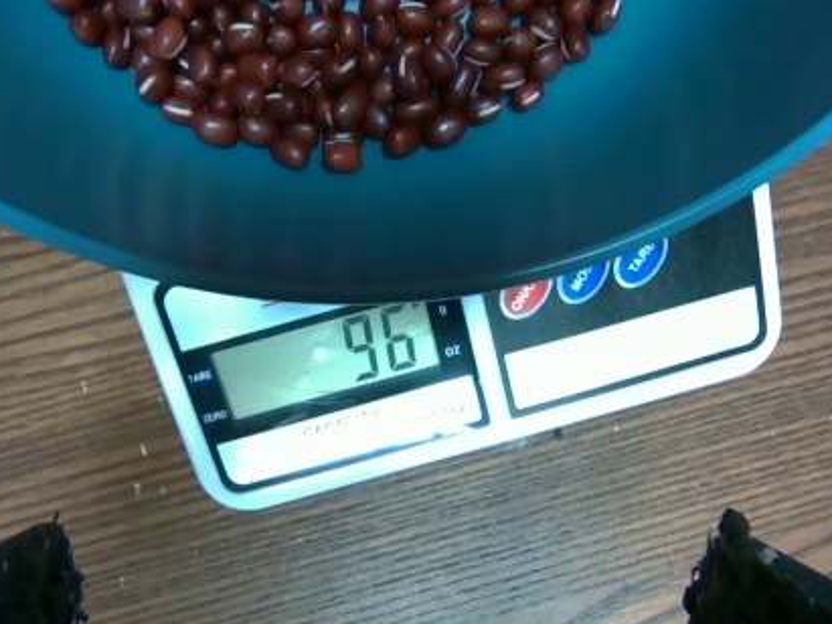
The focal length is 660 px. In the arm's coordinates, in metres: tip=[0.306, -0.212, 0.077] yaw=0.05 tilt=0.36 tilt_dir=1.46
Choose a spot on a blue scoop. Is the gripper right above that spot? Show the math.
Blue scoop: at (747, 55)
Going straight down, the gripper lands at: (381, 440)
Error right in the picture ~ 0.051 m
Error up in the picture ~ 0.074 m
Picture right, in the arm's axes = (cos(yaw), sin(yaw)) = (cos(0.05), sin(0.05)) = (0.999, 0.050)
Picture up, in the arm's axes = (-sin(yaw), cos(yaw)) = (-0.050, 0.999)
Move = error right * picture right + error up * picture up = 0.051 * (0.999, 0.050) + 0.074 * (-0.050, 0.999) = (0.047, 0.076) m
Goal = tip + move = (0.306, -0.212) + (0.047, 0.076) = (0.353, -0.136) m
Length of the move = sqrt(0.047**2 + 0.076**2) = 0.089 m
Lined up (within 0.02 m)? 0.089 >= 0.02, so no
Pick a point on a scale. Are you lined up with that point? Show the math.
Scale: at (328, 394)
Going straight down, the gripper lands at: (381, 440)
Error right in the picture ~ -0.012 m
Error up in the picture ~ 0.012 m
Picture right, in the arm's axes = (cos(yaw), sin(yaw)) = (cos(0.05), sin(0.05)) = (0.999, 0.050)
Picture up, in the arm's axes = (-sin(yaw), cos(yaw)) = (-0.050, 0.999)
Move = error right * picture right + error up * picture up = -0.012 * (0.999, 0.050) + 0.012 * (-0.050, 0.999) = (-0.013, 0.011) m
Goal = tip + move = (0.306, -0.212) + (-0.013, 0.011) = (0.293, -0.201) m
Length of the move = sqrt((-0.013)**2 + 0.011**2) = 0.017 m
Lined up (within 0.02 m)? 0.017 < 0.02, so yes
